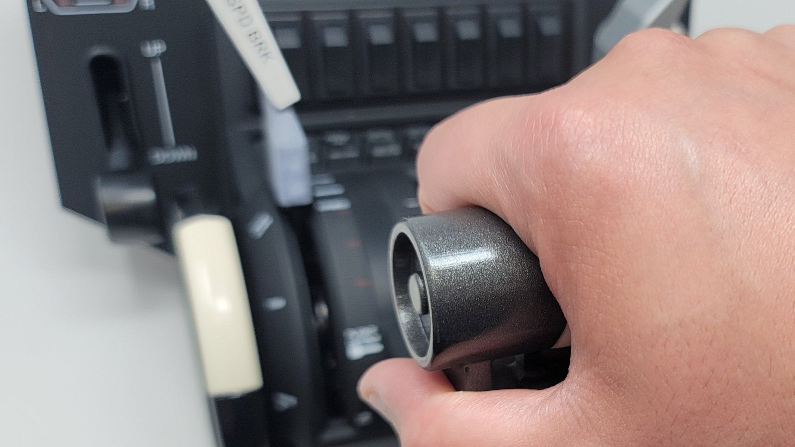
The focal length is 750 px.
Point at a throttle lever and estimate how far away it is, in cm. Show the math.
Location: (468, 294)
Opposite edges: (406, 218), (516, 354)
Size in pixels = sqrt((516 - 406)^2 + (354 - 218)^2) = 175 px
Real size ≈ 3.9 cm
Distance from the camera = focal length * real size / size in pixels = 750 * 3.9 / 175 = 16.7 cm
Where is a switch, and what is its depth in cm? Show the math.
Location: (332, 55)
Opposite edges: (330, 12), (336, 98)
Size in pixels = sqrt((336 - 330)^2 + (98 - 12)^2) = 86 px
Real size ≈ 3.0 cm
Distance from the camera = focal length * real size / size in pixels = 750 * 3.0 / 86 = 26.2 cm
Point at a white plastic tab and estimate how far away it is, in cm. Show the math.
Location: (218, 305)
Opposite edges: (198, 215), (239, 395)
Size in pixels = sqrt((239 - 198)^2 + (395 - 215)^2) = 185 px
Real size ≈ 5.5 cm
Distance from the camera = focal length * real size / size in pixels = 750 * 5.5 / 185 = 22.3 cm
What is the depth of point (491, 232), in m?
0.171
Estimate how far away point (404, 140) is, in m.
0.277
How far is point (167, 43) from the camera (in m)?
0.247
